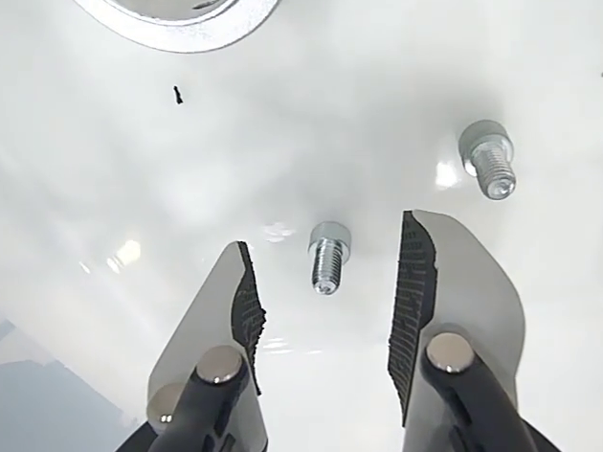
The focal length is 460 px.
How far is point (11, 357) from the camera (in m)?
0.186
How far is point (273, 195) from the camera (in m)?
0.130
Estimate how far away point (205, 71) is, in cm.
10.6
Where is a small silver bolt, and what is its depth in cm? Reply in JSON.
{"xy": [327, 258], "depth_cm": 13.2}
